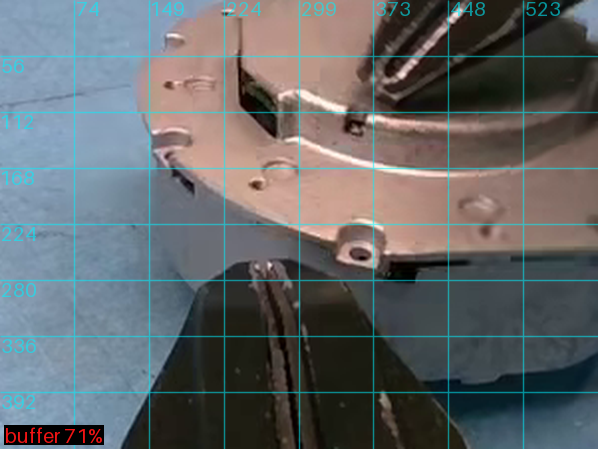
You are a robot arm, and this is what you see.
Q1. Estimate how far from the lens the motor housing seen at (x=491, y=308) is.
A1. Approximately 4.4 inches.

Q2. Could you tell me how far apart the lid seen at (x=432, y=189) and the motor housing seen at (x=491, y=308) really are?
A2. Approximately 0.7 inches.

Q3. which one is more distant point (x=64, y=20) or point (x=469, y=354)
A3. Point (x=64, y=20).

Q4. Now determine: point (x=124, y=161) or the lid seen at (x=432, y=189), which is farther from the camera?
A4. Point (x=124, y=161).

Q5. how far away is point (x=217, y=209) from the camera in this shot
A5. Approximately 4.4 inches.

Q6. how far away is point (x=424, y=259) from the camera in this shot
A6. Approximately 4.0 inches.

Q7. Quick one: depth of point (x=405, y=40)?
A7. Approximately 4.4 inches.

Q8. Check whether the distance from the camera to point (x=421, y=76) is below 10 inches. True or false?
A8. True.

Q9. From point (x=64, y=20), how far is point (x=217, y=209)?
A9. Approximately 5.7 inches.

